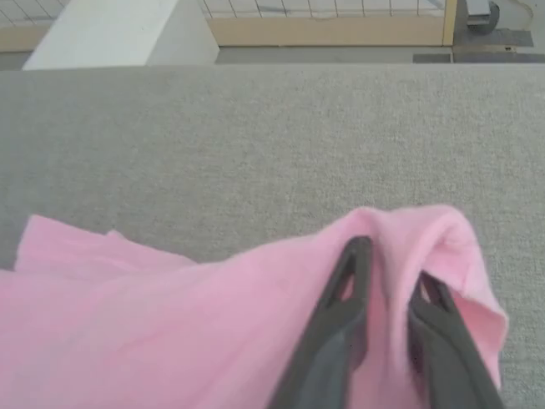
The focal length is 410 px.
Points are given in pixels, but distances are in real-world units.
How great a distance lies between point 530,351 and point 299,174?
0.459 feet

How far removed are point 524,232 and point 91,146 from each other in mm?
251

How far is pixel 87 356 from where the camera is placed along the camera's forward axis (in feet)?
0.565

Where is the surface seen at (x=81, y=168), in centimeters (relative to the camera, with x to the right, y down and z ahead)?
(-10.7, -2.1, 26.7)

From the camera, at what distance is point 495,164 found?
0.196 metres

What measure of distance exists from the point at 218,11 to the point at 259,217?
71.1 centimetres

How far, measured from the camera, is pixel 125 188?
0.818 feet

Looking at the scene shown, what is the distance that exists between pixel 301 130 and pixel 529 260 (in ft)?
0.468

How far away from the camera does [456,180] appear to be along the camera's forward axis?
0.197 m

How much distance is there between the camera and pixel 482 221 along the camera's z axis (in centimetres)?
17.9

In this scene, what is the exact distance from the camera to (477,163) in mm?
200

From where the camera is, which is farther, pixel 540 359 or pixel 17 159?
pixel 17 159

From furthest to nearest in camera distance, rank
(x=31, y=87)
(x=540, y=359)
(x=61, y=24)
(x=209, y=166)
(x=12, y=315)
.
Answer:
(x=61, y=24)
(x=31, y=87)
(x=209, y=166)
(x=12, y=315)
(x=540, y=359)

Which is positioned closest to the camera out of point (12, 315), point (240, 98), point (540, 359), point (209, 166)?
point (540, 359)

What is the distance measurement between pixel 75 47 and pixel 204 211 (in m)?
0.653

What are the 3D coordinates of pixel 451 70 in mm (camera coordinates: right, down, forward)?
(115, -88, 252)

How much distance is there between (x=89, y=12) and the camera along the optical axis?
806mm

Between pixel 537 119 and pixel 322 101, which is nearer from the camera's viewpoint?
pixel 537 119

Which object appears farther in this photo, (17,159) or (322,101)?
(17,159)

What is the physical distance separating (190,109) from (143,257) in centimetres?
11.0

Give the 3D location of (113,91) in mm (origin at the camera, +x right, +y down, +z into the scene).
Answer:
(-105, -77, 313)

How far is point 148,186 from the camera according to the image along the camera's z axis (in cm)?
24.6

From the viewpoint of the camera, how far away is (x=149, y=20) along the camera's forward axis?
741 millimetres
